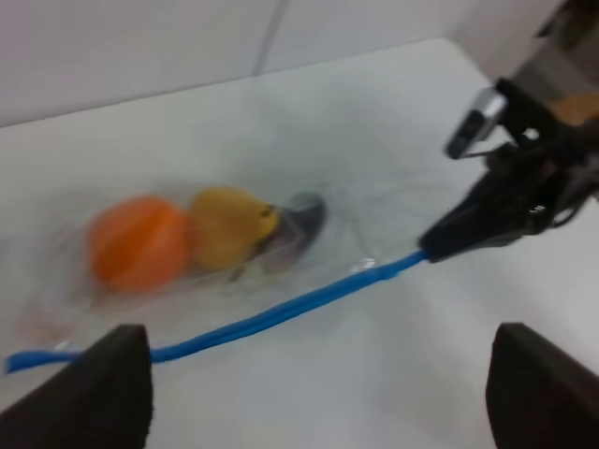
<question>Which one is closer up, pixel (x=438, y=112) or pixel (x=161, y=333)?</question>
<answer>Pixel (x=161, y=333).</answer>
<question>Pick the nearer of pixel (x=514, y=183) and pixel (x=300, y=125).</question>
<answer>Pixel (x=514, y=183).</answer>
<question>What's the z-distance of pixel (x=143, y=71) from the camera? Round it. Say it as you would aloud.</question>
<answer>Fifty-six centimetres.</answer>
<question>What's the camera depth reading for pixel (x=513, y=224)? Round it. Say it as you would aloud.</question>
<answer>Thirty-eight centimetres.</answer>
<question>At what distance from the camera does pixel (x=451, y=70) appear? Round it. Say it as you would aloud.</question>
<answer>Eighty-three centimetres.</answer>
